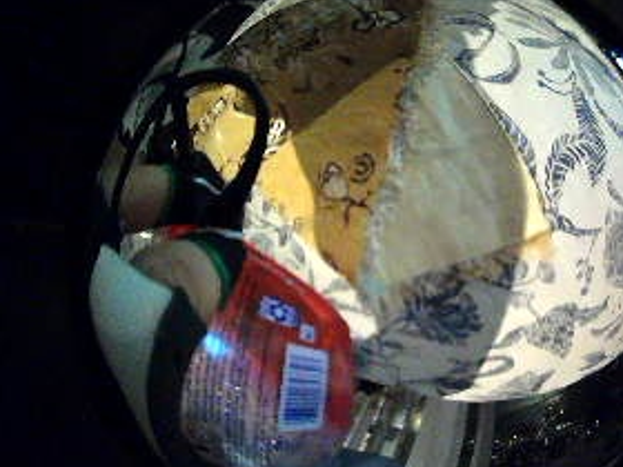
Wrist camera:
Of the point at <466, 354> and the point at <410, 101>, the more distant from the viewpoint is the point at <466, 354>.
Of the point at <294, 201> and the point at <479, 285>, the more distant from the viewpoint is the point at <294, 201>.
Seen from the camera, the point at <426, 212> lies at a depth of 9.1 cm.
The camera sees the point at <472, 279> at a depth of 7.9 cm.
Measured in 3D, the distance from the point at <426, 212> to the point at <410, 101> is 6.6 cm.
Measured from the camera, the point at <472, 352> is 8.9 cm away.
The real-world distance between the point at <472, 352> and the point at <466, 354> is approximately 0.8 cm.
